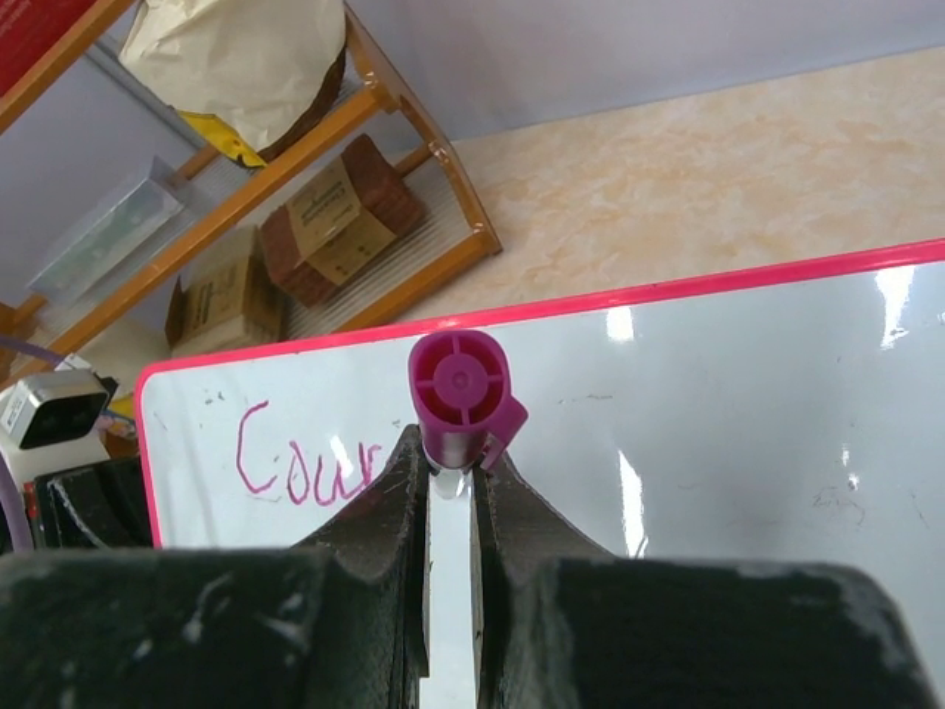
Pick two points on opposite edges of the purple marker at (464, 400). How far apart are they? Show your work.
Real span ≈ 1.5 cm
Endpoints: (417, 412), (510, 389)
Span in the image = √((510 - 417)² + (412 - 389)²) = 96 px
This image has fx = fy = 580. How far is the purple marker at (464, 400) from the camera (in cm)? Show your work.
Depth = focal length · real span / span in the image = 580 · 1.5 / 96 = 9.1 cm
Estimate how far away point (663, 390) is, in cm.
18.2
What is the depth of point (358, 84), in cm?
43.2
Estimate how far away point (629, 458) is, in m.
0.190
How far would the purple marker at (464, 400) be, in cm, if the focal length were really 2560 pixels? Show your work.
Depth = focal length · real span / span in the image = 2560 · 1.5 / 96 = 40.0 cm
